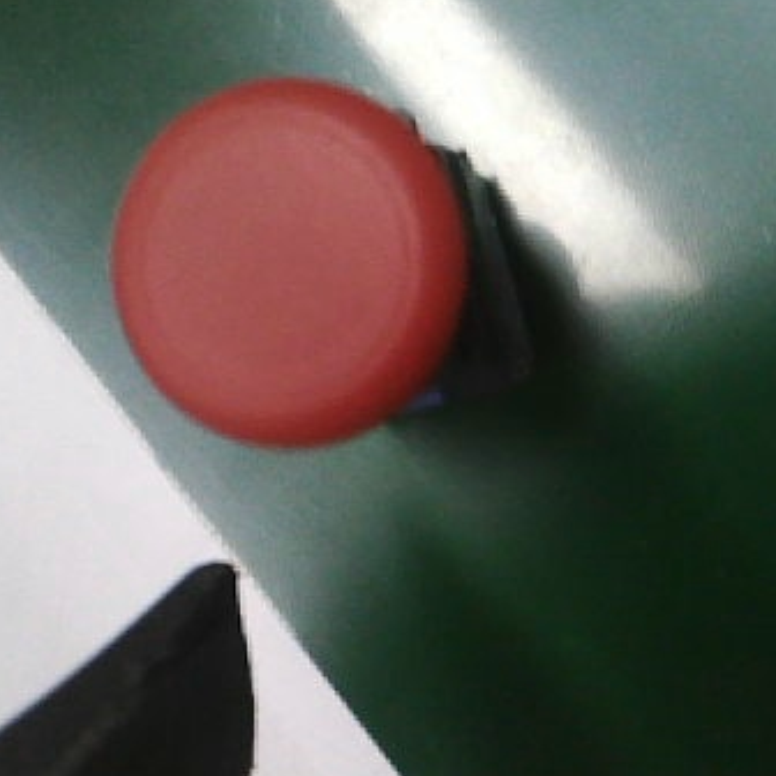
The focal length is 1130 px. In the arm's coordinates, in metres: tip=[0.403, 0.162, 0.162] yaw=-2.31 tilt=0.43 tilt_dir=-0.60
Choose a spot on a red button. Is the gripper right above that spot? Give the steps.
Red button: pixel (292, 269)
Where the gripper would land: (581, 549)
Error right in the picture ~ -0.024 m
Error up in the picture ~ 0.038 m
Picture right, in the arm's axes = (cos(yaw), sin(yaw)) = (cos(-2.31), sin(-2.31)) = (-0.674, -0.739)
Picture up, in the arm's axes = (-sin(yaw), cos(yaw)) = (0.739, -0.674)
Move = error right * picture right + error up * picture up = -0.024 * (-0.674, -0.739) + 0.038 * (0.739, -0.674) = (0.044, -0.008) m
Target = tip + move = (0.403, 0.162) + (0.044, -0.008) = (0.447, 0.154) m
Length of the move = sqrt(0.044**2 + (-0.008)**2) = 0.045 m
Lined up (within 0.02 m)? 0.045 >= 0.02, so no
